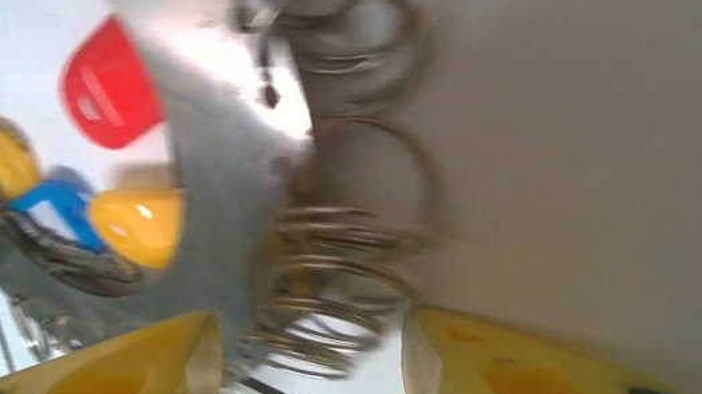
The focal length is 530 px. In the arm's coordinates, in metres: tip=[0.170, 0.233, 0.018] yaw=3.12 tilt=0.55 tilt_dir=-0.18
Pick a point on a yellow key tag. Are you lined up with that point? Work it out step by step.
Yellow key tag: pixel (141, 223)
Spot straight below the gripper: (320, 325)
Error right in the picture ≈ -0.041 m
Error up in the picture ≈ 0.010 m
Picture right, in the arm's axes = (cos(yaw), sin(yaw)) = (cos(3.12), sin(3.12)) = (-1.000, 0.022)
Picture up, in the arm's axes = (-sin(yaw), cos(yaw)) = (-0.022, -1.000)
Move = error right * picture right + error up * picture up = -0.041 * (-1.000, 0.022) + 0.010 * (-0.022, -1.000) = (0.041, -0.011) m
New position = tip + move = (0.170, 0.233) + (0.041, -0.011) = (0.211, 0.222) m
Length of the move = sqrt(0.041^2 + (-0.011)^2) = 0.042 m
Lined up (within 0.02 m)? 0.042 >= 0.02, so no
